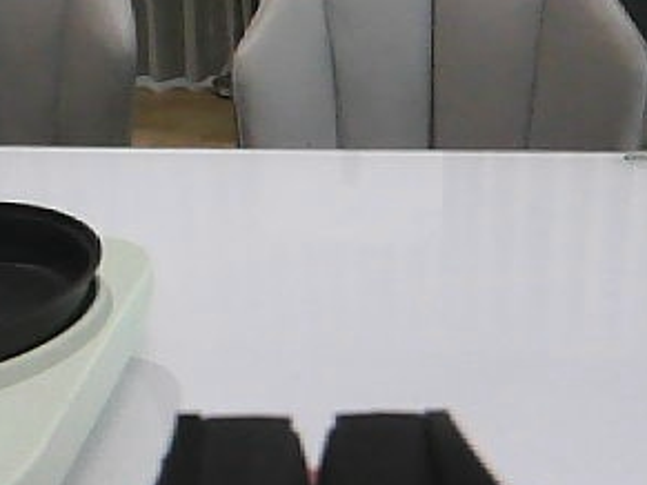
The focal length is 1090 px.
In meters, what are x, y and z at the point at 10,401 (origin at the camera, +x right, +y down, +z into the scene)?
(-0.123, 0.062, 0.431)

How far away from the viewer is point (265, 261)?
2.346 ft

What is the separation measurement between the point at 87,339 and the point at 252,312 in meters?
0.174

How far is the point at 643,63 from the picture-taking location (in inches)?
48.02

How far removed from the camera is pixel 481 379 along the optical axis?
57.0cm

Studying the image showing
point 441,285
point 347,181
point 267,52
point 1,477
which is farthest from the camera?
point 267,52

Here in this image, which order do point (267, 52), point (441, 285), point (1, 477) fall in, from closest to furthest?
point (1, 477), point (441, 285), point (267, 52)

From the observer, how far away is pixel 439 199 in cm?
82.5

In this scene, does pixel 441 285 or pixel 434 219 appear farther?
pixel 434 219

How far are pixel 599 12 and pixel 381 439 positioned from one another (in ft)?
3.979

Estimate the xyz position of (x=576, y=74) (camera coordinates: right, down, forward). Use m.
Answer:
(0.292, -0.194, 1.265)

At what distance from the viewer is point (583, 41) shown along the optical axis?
1.256 metres

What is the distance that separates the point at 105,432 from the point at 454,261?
0.924 feet

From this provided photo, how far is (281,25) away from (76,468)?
871 mm

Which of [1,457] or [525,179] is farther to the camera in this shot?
[525,179]

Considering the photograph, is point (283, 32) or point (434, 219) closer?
point (434, 219)

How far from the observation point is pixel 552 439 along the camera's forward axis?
1.693ft

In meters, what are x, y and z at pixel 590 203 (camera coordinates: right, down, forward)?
(0.198, -0.029, 0.819)

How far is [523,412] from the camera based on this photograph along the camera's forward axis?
1.770 ft

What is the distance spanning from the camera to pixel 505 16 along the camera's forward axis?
4.316 ft

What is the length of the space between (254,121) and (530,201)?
51.2 cm

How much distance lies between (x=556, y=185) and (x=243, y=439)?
0.776 metres

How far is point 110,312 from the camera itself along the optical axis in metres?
0.508
